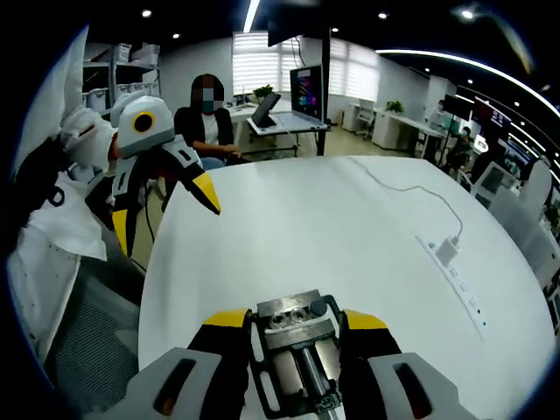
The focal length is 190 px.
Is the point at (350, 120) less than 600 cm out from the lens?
Yes.

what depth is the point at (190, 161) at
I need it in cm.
18.8 cm.

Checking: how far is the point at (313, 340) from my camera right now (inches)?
6.9 in.

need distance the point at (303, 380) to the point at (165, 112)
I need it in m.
0.341 m.

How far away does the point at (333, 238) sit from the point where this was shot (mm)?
348 mm.

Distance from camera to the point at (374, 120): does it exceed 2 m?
Yes.

